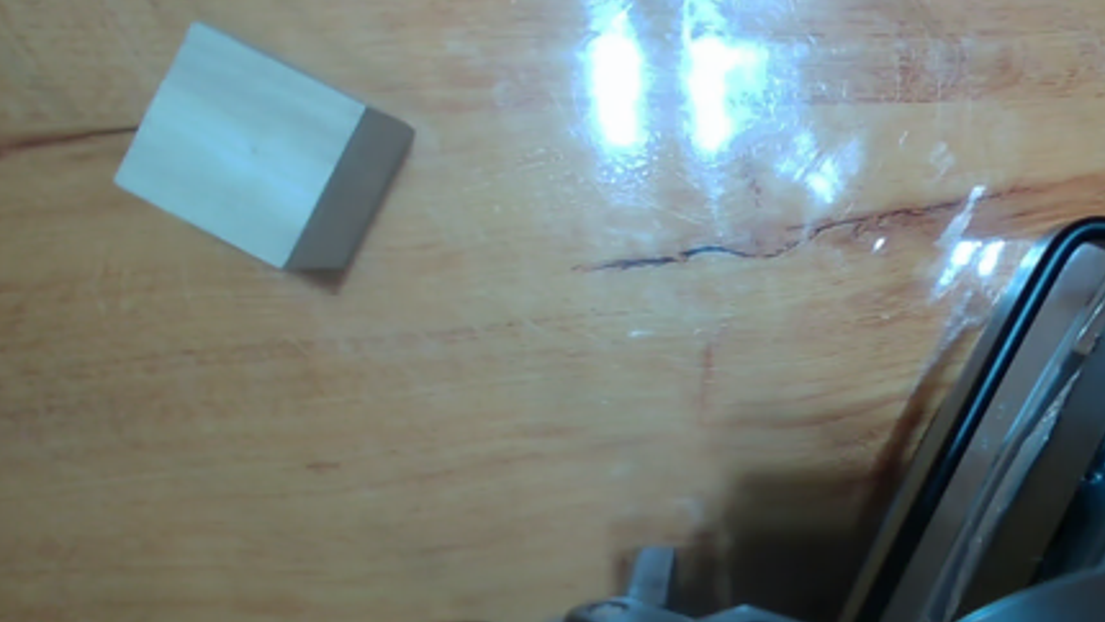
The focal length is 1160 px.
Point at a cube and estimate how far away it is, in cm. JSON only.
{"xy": [260, 155], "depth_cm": 36.7}
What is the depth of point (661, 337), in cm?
42.7
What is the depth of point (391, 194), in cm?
42.6
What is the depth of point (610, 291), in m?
0.427
